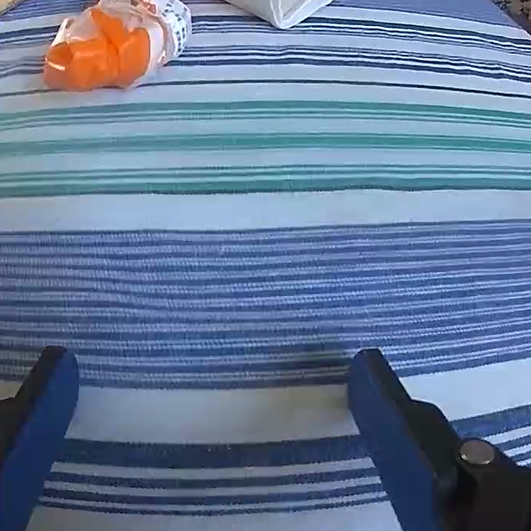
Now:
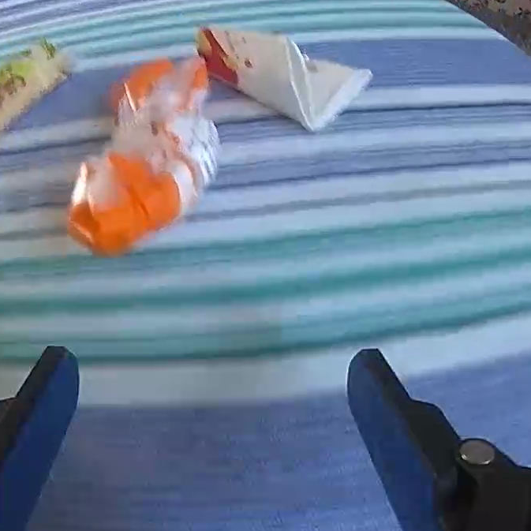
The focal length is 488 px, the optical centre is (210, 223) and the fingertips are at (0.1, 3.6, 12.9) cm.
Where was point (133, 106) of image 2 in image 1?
out of view
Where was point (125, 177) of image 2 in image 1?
[102, 24]
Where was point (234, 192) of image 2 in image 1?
[201, 66]
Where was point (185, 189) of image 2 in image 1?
[155, 48]
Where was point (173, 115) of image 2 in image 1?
out of view
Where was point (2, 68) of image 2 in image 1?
out of view
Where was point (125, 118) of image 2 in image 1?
out of view
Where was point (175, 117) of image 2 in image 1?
out of view
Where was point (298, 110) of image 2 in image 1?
[268, 9]
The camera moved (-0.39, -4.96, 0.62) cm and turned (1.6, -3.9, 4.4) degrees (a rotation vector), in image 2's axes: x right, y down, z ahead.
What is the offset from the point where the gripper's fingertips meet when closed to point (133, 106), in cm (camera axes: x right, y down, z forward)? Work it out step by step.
In image 1: out of view, so can't triangulate
Estimated depth: about 19.8 cm
Right of the camera: about -3.2 cm
Down from the camera: about -4.9 cm
From the fingertips = (right, down, depth) - fingertips = (-3.2, -4.9, 19.8) - (0.1, 3.6, 12.9) = (-3.3, -8.5, 6.9) cm
Would closing now pinch that exact spot? no
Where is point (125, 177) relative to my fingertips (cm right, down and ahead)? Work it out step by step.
In image 1: (102, 24)
Lens distortion: too large to triangulate
Estimated depth: about 16.5 cm
Right of the camera = (x - centre x) * depth / focal length = (125 - 210) * 16.5 / 488 = -2.9 cm
Down from the camera = (y - centre y) * depth / focal length = (177 - 223) * 16.5 / 488 = -1.6 cm
From the fingertips = (right, down, depth) - fingertips = (-2.9, -1.6, 16.5) - (0.1, 3.6, 12.9) = (-3.0, -5.2, 3.6) cm
Would closing now pinch that exact spot? no
